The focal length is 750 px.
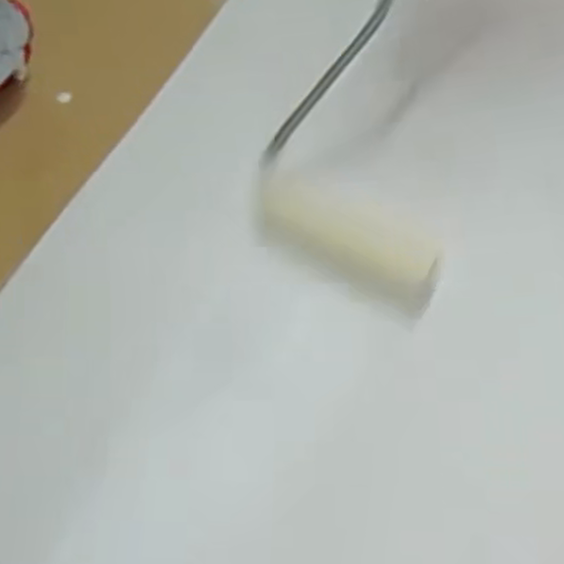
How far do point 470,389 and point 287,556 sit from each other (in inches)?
6.22

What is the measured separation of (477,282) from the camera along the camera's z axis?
50.1cm

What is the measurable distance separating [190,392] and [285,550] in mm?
104

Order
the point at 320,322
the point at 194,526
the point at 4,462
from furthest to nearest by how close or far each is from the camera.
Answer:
the point at 320,322
the point at 194,526
the point at 4,462

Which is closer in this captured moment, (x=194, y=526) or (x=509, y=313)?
(x=194, y=526)

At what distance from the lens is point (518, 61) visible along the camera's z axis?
49.5 cm

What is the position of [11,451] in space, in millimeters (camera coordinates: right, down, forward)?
(-140, 87, 389)

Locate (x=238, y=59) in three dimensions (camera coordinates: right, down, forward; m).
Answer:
(-0.029, -0.147, 0.484)

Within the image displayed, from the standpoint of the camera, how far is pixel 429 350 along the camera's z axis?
49.7cm

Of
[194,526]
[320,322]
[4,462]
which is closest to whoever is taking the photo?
[4,462]

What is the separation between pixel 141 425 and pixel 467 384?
21.0 centimetres

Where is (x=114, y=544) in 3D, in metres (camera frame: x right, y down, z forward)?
(-0.088, 0.138, 0.401)

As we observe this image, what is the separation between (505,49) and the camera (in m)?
0.495

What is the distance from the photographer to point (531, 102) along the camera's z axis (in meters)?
0.495

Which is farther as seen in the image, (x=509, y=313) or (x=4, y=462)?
(x=509, y=313)

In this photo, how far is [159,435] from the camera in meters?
0.435

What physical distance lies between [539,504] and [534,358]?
8.9 cm

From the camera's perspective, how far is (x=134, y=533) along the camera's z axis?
0.409 meters

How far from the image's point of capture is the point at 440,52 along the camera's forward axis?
19.02 inches

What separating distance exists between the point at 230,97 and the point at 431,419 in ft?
0.794

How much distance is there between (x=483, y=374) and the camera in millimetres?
495

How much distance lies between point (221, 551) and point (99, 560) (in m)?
0.069

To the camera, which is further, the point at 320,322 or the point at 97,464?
the point at 320,322
